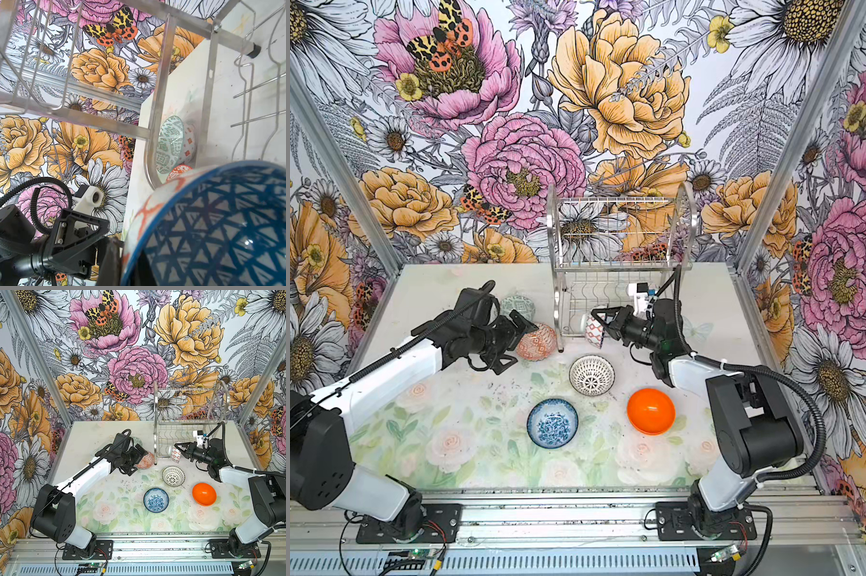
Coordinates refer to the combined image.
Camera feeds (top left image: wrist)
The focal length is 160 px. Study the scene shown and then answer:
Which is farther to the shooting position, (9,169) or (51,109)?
(9,169)

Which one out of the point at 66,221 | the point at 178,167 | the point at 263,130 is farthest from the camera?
the point at 178,167

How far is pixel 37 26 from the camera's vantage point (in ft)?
1.547

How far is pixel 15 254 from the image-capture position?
223mm

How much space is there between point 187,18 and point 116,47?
33.5 centimetres

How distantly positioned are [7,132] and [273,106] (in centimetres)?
84.0

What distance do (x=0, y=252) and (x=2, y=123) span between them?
60.4cm

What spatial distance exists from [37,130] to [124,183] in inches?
17.98

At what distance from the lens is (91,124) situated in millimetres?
180

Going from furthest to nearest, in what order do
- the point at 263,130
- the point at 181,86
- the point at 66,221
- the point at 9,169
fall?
the point at 9,169, the point at 181,86, the point at 263,130, the point at 66,221

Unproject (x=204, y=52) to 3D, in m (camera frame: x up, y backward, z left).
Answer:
(0.198, -0.413, -0.140)

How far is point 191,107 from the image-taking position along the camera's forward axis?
41.0 cm

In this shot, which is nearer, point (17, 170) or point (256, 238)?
point (256, 238)

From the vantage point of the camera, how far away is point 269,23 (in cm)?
27.2

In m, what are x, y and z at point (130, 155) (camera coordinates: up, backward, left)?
(-0.064, -0.824, 0.069)

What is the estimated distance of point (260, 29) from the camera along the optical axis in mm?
284

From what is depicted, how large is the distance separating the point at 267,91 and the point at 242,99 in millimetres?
36

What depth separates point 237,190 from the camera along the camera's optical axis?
0.113m

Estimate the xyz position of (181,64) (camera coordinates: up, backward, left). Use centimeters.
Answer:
(21.1, -50.3, -10.8)

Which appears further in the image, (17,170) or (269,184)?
(17,170)

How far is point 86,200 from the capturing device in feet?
0.991

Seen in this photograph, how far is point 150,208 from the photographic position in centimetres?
7.1

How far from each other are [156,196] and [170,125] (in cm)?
32.7
